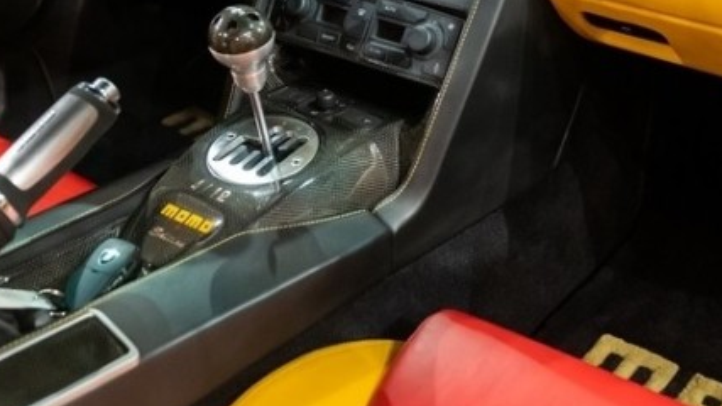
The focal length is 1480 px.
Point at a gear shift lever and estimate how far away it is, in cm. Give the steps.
Pixel: (246, 56)
Edge pixels: (232, 5), (271, 156)
Apparent size = sqrt((271 - 232)^2 + (156 - 5)^2) = 156 px
Physical size: about 12.4 cm
Distance from the camera = focal length * physical size / apparent size = 1480 * 12.4 / 156 = 117.6 cm
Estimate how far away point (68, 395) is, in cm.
98.2
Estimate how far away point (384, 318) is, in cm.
126.5
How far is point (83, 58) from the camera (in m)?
1.851
